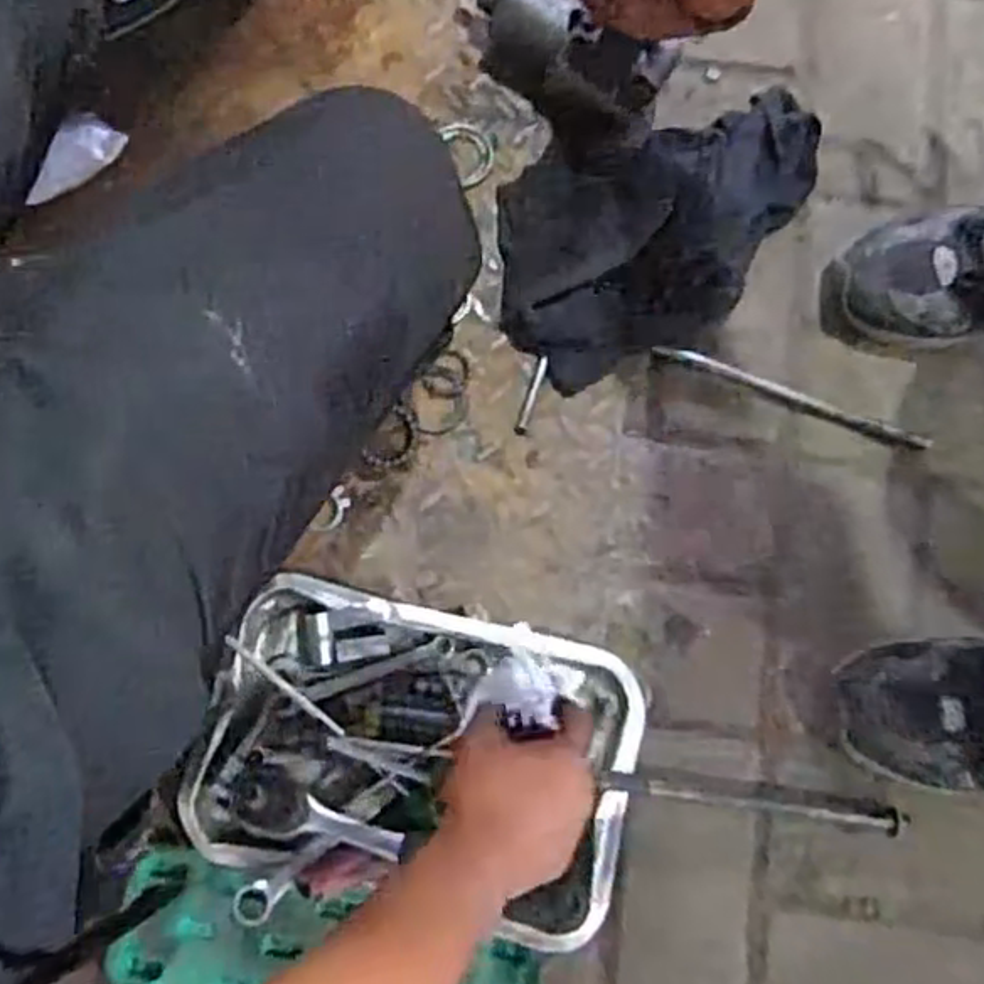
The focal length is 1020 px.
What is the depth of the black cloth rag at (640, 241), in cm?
80.6
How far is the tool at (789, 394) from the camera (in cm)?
79.7
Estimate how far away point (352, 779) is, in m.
0.680
